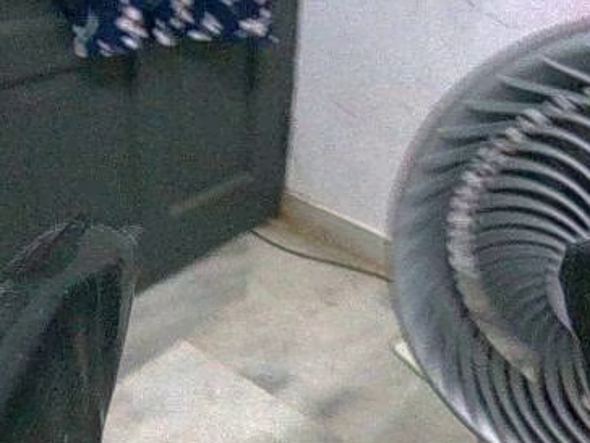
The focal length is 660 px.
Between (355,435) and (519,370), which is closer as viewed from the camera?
(519,370)

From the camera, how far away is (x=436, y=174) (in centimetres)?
36.1

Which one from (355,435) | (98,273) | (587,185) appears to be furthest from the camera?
(355,435)

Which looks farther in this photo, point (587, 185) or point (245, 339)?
point (245, 339)

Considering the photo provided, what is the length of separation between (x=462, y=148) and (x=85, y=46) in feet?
2.561

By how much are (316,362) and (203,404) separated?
0.715 ft

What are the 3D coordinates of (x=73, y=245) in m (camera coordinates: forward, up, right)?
(0.082, -0.003, -0.027)

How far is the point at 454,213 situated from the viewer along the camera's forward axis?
1.190 feet

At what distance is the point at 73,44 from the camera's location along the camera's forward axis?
101.0 centimetres

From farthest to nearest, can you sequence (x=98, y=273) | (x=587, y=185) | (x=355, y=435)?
(x=355, y=435) > (x=587, y=185) > (x=98, y=273)

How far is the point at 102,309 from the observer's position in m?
0.081

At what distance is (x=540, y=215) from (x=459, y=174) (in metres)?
0.047

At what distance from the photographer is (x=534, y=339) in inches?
13.84

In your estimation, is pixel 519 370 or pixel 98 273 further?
pixel 519 370

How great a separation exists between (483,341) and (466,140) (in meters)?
0.115

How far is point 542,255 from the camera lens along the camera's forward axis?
33.6 cm

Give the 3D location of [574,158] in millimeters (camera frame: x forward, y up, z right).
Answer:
(318, 30, 135)

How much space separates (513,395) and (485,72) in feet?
0.584

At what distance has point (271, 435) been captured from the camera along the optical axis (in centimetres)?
104.2

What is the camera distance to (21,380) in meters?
0.061

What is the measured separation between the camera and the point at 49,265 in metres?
0.076

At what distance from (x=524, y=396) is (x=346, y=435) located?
0.728 meters

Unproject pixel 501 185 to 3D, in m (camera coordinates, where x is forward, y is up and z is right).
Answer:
(0.343, 0.018, 0.107)
